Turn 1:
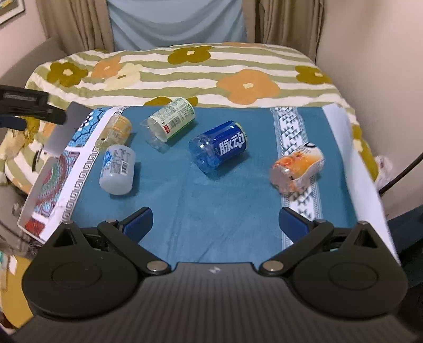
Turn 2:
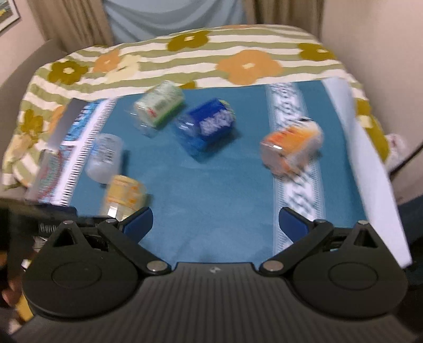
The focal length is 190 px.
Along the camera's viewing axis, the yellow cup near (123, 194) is 24.7 centimetres out.
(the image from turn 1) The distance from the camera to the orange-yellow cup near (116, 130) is 36.5 centimetres.
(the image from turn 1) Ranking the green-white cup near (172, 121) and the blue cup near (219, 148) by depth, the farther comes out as the green-white cup.
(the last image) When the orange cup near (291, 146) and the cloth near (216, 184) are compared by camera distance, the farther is the cloth.
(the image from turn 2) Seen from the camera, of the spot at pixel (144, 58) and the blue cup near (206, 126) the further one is the spot at pixel (144, 58).
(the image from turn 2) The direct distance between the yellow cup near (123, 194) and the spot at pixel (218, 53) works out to 85.4 centimetres.
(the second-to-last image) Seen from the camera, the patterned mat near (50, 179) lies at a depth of 34.9 centimetres.
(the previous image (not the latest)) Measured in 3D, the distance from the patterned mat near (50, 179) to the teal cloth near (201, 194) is 36.9 centimetres.
